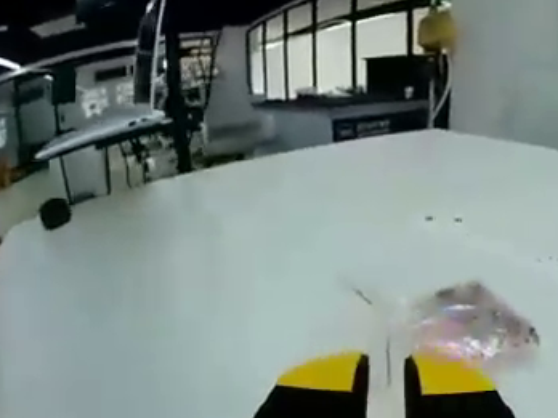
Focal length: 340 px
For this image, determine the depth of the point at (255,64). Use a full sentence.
The camera is separated from the point at (255,64) by 5.76 m.
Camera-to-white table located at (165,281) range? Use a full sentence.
The range from the camera to the white table located at (165,281) is 0.32 m.
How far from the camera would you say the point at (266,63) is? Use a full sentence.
The camera's distance to the point at (266,63) comes out to 5.68 m.
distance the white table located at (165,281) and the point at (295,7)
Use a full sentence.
The 3D distance between the white table located at (165,281) and the point at (295,7) comes to 5.63 m.
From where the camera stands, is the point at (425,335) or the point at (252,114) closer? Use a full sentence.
Comparing the point at (425,335) and the point at (252,114), the smaller distance from the camera belongs to the point at (425,335).
